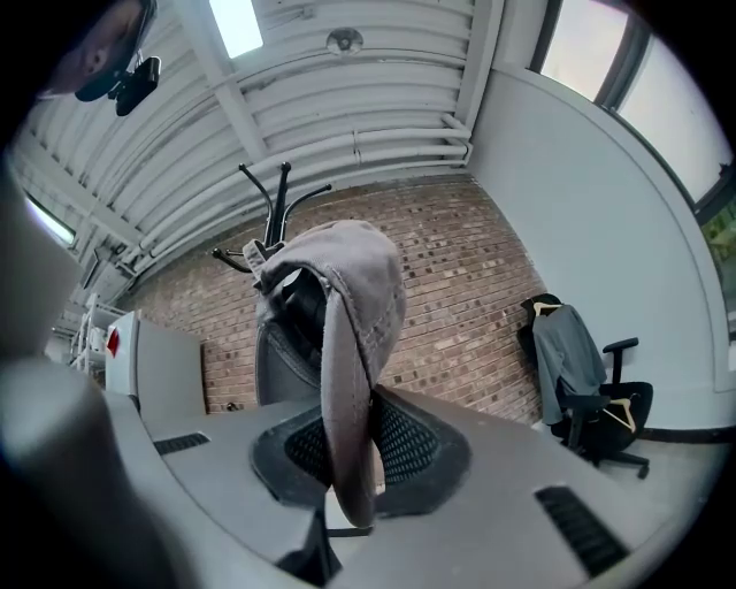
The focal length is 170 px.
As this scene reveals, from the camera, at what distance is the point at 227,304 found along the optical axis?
3.608ft

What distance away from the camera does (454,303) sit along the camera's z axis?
1026 millimetres

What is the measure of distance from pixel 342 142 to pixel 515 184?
1412mm

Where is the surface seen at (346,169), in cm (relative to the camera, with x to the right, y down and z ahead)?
(-18.7, -107.5, 127.1)

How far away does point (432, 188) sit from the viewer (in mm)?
1381

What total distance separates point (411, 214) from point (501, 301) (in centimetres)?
92.8

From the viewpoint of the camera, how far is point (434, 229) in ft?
4.00

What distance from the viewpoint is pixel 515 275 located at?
1069 mm

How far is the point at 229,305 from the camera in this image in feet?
3.59

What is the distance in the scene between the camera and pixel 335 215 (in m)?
1.30

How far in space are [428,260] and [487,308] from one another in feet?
1.66

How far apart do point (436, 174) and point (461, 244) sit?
88.1 cm

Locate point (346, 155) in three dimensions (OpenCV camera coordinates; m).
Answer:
(-0.178, -1.133, 1.166)

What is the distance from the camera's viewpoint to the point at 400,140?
1.16 meters

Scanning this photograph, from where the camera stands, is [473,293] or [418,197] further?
[418,197]

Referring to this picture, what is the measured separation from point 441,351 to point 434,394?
24.5 centimetres

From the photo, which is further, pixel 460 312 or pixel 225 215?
pixel 225 215

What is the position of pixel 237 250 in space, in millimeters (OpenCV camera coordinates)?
(-1129, -402, 1260)

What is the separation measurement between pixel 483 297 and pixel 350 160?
1407 millimetres

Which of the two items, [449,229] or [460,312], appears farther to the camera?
[449,229]

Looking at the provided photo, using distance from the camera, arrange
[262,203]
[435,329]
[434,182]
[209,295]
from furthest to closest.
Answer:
1. [434,182]
2. [262,203]
3. [209,295]
4. [435,329]

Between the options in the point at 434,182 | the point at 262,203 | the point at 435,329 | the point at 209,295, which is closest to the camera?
the point at 435,329

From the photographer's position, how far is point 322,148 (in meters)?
1.02
